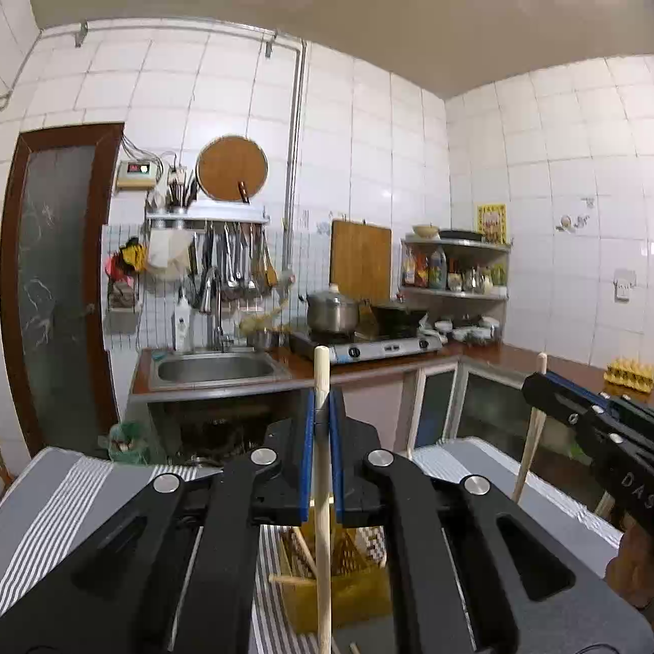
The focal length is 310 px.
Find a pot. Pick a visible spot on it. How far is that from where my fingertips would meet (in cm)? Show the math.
Where the fingertips would meet: at (320, 403), depth ≈ 13.1 cm
Pot: at (330, 312), depth ≈ 133.0 cm
Ahead = object depth - fingertip depth = 133.0 - 13.1 = 119.9 cm
Right of the fingertips ≈ 4.2 cm
Down from the fingertips ≈ -7.3 cm
Straight-line distance = √(ahead² + right² + down²) = √(119.9² + 4.2² + (-7.3)²) = 120.2 cm
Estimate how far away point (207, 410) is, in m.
1.018
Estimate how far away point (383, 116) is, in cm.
175.5
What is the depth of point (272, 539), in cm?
36.7
